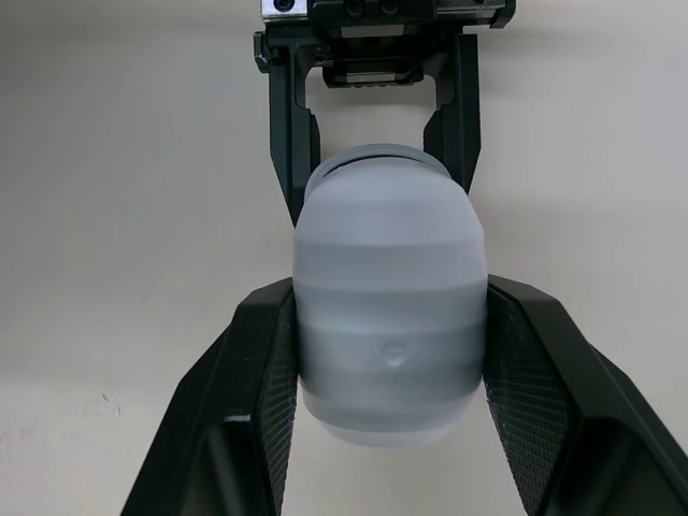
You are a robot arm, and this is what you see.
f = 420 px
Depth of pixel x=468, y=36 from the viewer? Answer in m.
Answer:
~0.136 metres
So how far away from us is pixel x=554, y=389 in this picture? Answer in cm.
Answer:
~6.1 centimetres
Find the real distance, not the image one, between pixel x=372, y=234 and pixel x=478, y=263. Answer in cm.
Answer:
~2.3 centimetres
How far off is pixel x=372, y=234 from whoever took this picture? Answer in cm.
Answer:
~7.9 centimetres
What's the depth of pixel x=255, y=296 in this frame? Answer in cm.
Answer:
~8.2 centimetres
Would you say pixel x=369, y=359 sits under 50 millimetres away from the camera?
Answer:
No
